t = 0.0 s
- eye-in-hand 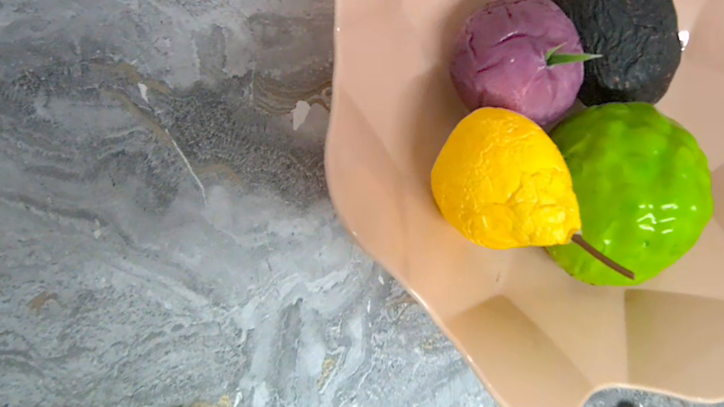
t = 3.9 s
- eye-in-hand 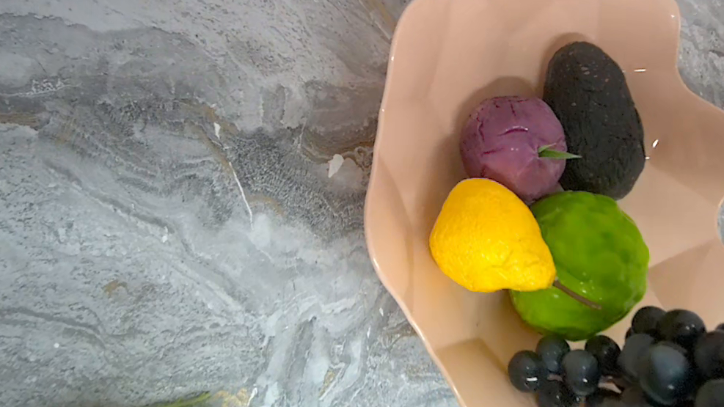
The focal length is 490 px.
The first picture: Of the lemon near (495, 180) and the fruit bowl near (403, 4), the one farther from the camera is the fruit bowl.
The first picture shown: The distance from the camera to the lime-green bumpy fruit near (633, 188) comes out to 19.2cm.
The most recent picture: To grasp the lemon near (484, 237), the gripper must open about 5.3cm.
